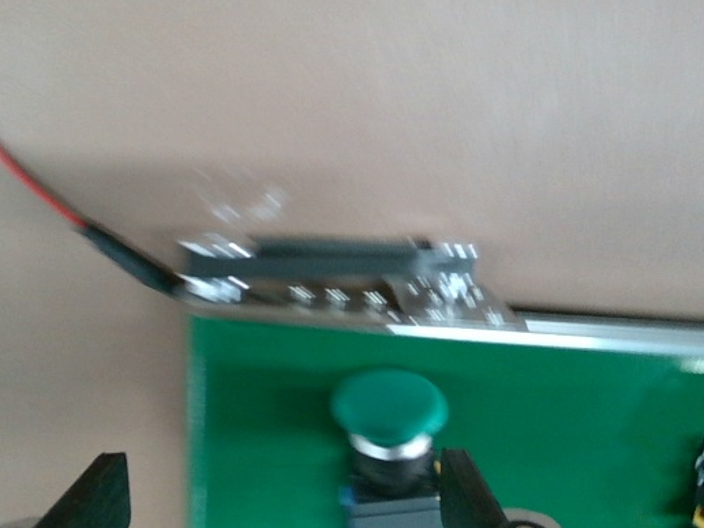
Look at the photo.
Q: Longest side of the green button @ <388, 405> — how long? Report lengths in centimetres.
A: 4.6
